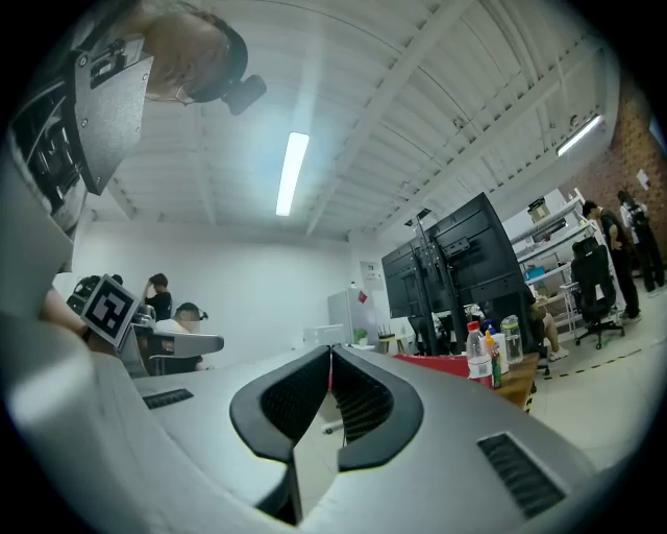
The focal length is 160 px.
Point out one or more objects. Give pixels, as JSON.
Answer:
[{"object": "red-capped bottle", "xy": [476, 358]}]

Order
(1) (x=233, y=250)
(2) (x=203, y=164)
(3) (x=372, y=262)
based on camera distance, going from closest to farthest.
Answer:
1. (2) (x=203, y=164)
2. (1) (x=233, y=250)
3. (3) (x=372, y=262)

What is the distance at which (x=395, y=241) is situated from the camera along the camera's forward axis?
4.15m

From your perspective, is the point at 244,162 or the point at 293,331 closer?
the point at 244,162

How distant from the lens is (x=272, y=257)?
273.1 cm

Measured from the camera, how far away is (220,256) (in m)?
2.37

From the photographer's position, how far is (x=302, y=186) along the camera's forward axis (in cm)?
228.5

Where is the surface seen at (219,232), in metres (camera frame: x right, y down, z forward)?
(-2.082, -0.654, 2.514)

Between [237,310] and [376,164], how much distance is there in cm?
303.8

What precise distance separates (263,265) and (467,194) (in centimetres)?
433.3

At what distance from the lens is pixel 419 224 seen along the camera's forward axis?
127.0 cm

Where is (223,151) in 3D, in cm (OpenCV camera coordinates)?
(-139.3, -148.2, 151.3)

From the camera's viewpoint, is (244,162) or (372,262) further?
(372,262)

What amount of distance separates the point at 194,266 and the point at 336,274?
2545 mm

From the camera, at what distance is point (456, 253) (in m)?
0.96

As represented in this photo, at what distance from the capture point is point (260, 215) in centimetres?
272.9

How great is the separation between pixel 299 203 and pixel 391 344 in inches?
117.76

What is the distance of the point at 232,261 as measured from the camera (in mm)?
2428
